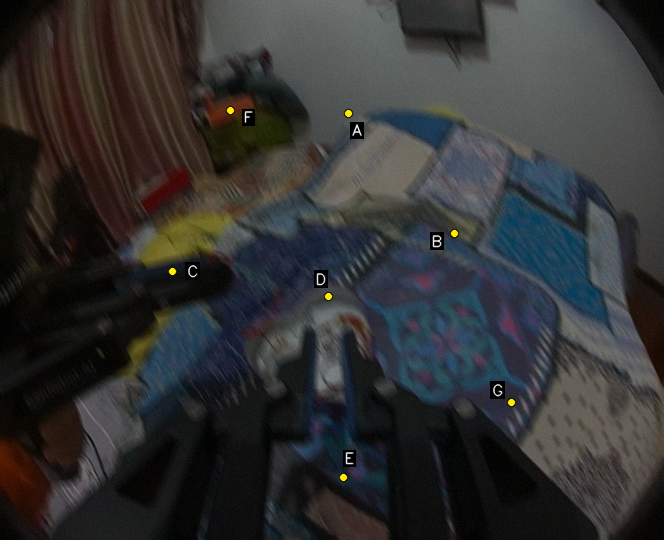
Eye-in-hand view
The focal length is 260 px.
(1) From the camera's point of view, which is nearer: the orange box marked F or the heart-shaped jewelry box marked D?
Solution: The heart-shaped jewelry box
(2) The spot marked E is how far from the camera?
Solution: About 5.3in
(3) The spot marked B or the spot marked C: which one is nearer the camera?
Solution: The spot marked C
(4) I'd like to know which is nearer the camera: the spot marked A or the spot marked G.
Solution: The spot marked G
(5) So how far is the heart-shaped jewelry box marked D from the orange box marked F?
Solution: About 56.7in
